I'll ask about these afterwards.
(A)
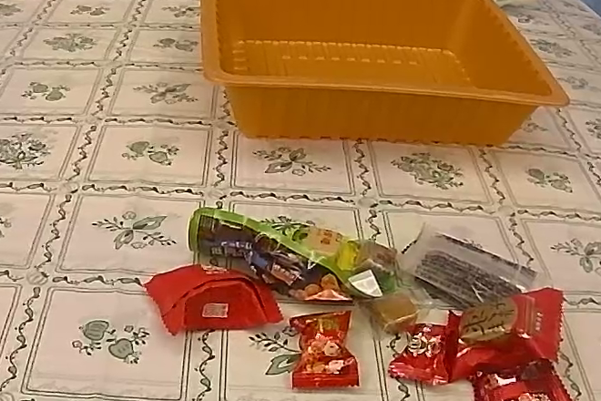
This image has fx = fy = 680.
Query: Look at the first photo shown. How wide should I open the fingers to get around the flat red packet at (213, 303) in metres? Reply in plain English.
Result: My estimate is 0.033 meters.
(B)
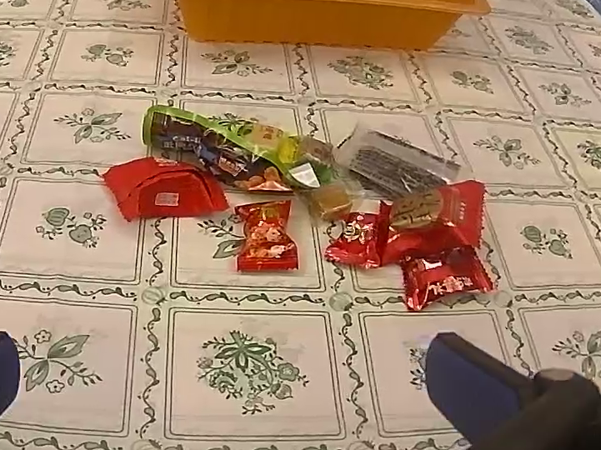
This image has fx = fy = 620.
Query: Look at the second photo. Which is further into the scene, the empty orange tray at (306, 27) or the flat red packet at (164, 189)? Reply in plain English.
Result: Farther: the empty orange tray
